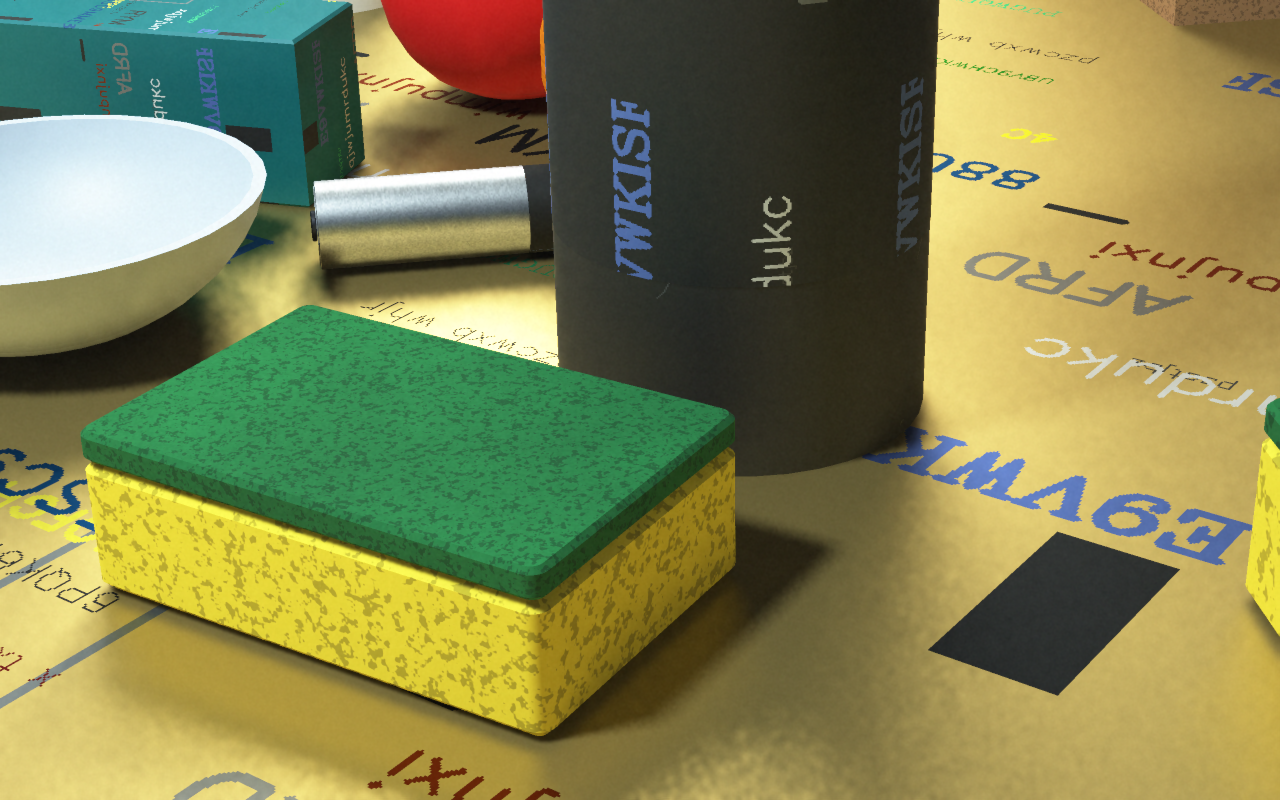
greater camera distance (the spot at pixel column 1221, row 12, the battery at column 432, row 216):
The spot at pixel column 1221, row 12.
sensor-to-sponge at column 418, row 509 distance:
0.351m.
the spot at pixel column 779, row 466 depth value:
0.425m.
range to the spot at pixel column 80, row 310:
0.455m.
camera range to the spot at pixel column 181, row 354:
0.482m.
